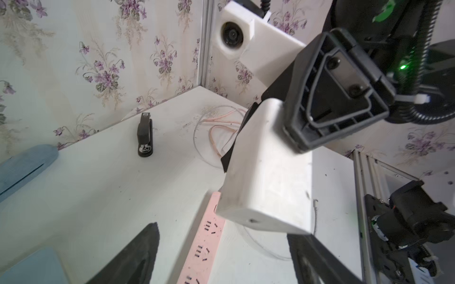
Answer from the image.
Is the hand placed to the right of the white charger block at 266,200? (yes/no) no
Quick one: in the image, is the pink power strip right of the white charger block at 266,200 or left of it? left
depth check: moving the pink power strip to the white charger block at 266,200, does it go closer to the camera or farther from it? closer
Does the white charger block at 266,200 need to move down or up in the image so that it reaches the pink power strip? down
